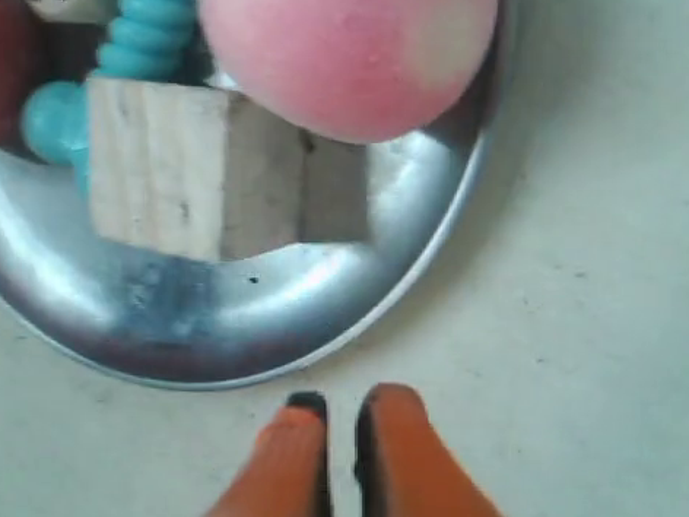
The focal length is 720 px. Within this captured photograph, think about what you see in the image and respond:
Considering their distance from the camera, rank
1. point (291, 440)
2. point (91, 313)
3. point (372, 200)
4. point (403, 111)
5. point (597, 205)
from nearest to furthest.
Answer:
1. point (291, 440)
2. point (403, 111)
3. point (597, 205)
4. point (372, 200)
5. point (91, 313)

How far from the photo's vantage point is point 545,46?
0.209 meters

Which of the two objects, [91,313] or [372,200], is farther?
[91,313]

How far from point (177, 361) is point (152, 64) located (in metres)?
0.111

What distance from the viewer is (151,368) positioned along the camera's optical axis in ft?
0.916

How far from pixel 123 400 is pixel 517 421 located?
16.6cm

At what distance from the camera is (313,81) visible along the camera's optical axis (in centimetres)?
17.5

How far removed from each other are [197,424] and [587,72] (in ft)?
0.643

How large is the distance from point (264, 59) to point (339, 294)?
9.7cm

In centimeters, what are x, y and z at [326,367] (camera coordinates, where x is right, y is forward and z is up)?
(-0.7, 26.3, -4.0)

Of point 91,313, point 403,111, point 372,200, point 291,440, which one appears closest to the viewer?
point 291,440

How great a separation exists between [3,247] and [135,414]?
8.9 centimetres

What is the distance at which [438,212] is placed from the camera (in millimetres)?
222

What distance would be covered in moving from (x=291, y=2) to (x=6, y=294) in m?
0.203

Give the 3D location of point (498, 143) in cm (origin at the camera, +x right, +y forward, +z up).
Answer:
(4.7, 22.0, 3.5)

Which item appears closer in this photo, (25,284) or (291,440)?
(291,440)

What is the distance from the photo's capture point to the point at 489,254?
0.228 metres

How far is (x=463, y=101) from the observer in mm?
213

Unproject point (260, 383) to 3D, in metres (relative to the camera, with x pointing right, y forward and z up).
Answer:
(-0.030, 0.256, -0.044)

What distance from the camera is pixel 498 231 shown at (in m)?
0.226

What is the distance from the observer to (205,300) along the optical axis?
0.276 m

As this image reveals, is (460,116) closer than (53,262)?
Yes

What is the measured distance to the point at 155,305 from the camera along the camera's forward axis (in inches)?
11.20
